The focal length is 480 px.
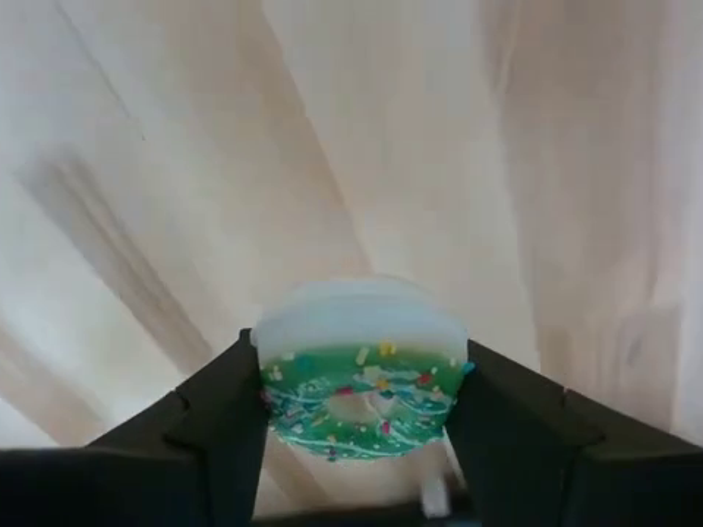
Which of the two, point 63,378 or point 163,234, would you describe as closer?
point 163,234

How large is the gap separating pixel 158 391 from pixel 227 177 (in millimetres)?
106

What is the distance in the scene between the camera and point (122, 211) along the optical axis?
0.14 m

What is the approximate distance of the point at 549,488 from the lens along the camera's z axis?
66 millimetres

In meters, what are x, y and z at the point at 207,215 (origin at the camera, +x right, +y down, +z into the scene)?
(-0.042, -0.014, 0.136)

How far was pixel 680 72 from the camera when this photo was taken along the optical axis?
113 millimetres

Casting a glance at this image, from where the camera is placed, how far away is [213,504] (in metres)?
0.06

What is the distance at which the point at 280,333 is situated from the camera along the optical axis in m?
0.09

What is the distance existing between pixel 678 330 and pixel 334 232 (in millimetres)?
116

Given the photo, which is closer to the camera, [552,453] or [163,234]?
[552,453]

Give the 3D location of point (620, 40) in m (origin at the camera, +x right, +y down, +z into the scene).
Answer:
(0.058, -0.049, 0.108)

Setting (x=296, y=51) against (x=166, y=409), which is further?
(x=296, y=51)

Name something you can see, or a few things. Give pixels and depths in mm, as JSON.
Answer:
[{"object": "green donut", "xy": [363, 398], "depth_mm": 87}]

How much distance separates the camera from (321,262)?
5.74 inches

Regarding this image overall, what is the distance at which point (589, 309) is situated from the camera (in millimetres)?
156

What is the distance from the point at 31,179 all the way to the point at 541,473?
0.471 ft

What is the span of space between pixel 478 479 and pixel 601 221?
8.4cm

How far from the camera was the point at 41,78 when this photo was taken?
0.365 feet
